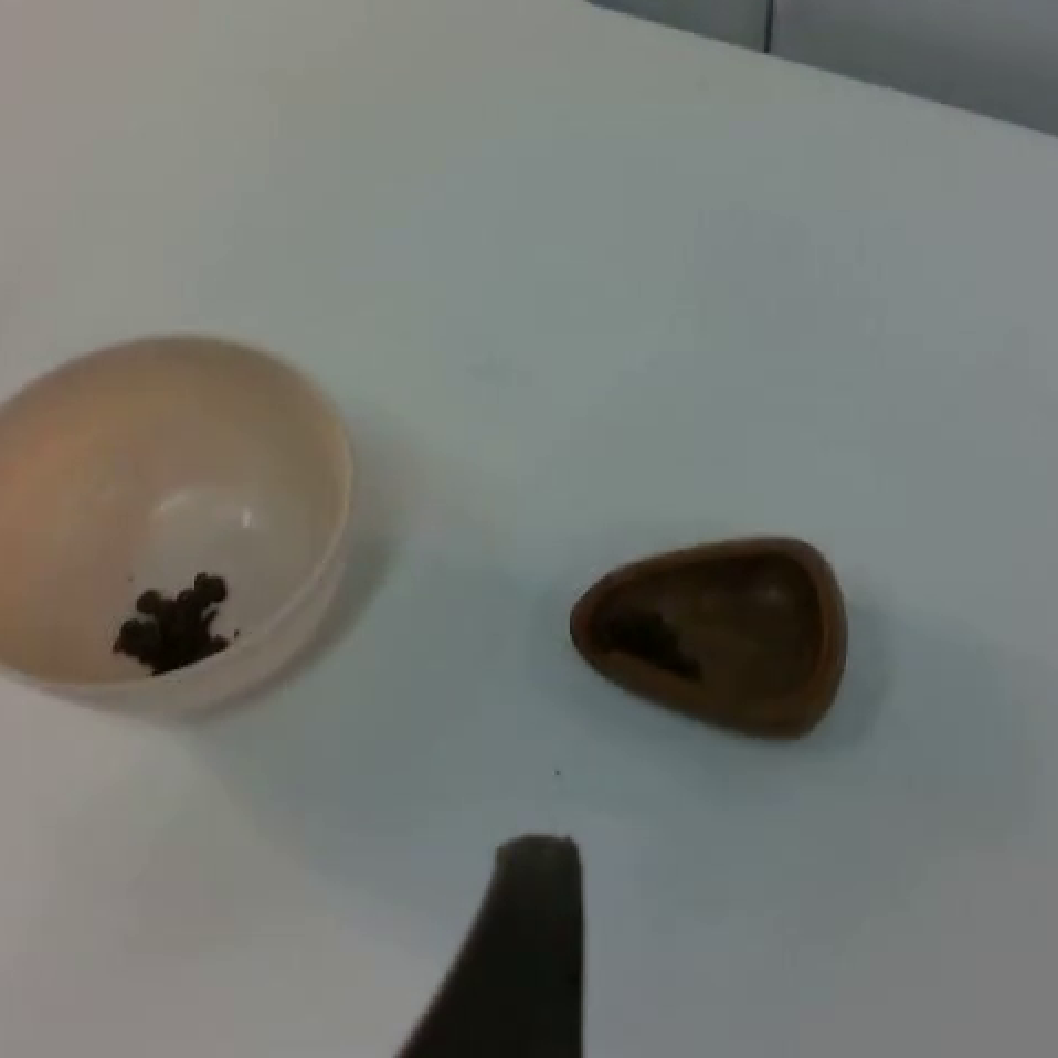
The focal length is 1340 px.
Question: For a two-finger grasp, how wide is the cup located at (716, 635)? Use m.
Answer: Best guess: 0.065 m.

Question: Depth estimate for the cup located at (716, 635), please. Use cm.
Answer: The cup located at (716, 635) sits about 48.1 cm away.

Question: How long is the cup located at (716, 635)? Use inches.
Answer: Roughly 3.7 in.

